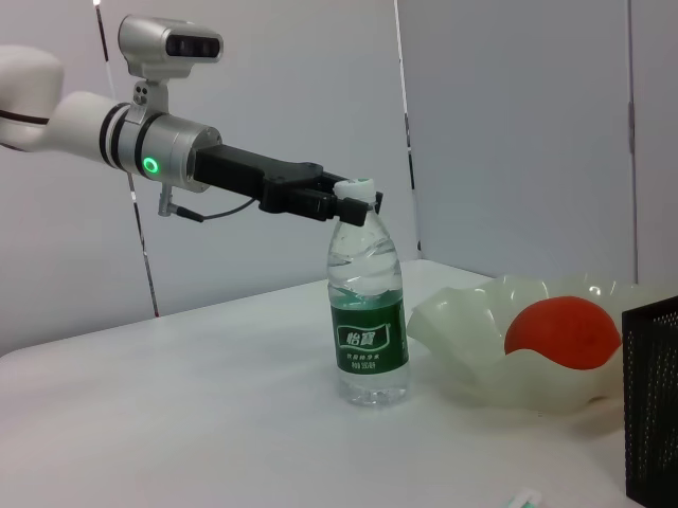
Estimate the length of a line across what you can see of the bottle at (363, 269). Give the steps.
True size: about 18.1 cm
Edges: (356, 180), (375, 405)
Size in the image = sqrt((375 - 356)^2 + (405 - 180)^2) = 226 px
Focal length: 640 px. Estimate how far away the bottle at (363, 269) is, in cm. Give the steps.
Depth = focal length * true size / size in the image = 640 * 18.1 / 226 = 51.3 cm
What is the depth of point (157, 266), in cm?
88.7
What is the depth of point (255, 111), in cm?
89.0
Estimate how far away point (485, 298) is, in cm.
61.6
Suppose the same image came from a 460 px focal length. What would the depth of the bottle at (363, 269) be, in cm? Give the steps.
Depth = focal length * true size / size in the image = 460 * 18.1 / 226 = 36.8 cm
